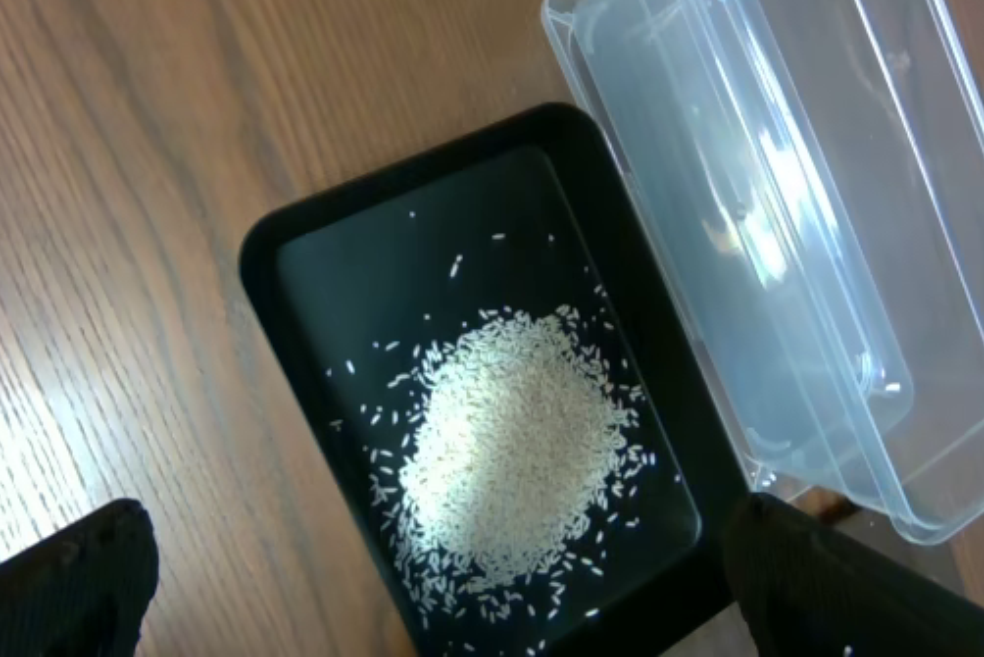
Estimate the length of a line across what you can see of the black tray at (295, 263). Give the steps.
Real size ≈ 19.0 cm
Edges: (340, 486), (685, 341)
Size in the image = sqrt((685 - 340)^2 + (486 - 341)^2) = 374 px
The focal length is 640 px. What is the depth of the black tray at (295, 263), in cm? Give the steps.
Distance from the camera = focal length * real size / size in the image = 640 * 19.0 / 374 = 32.5 cm
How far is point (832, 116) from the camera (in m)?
0.35
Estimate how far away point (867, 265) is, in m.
0.38
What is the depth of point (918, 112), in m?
0.31
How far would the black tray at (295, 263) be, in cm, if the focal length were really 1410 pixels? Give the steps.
Distance from the camera = focal length * real size / size in the image = 1410 * 19.0 / 374 = 71.6 cm
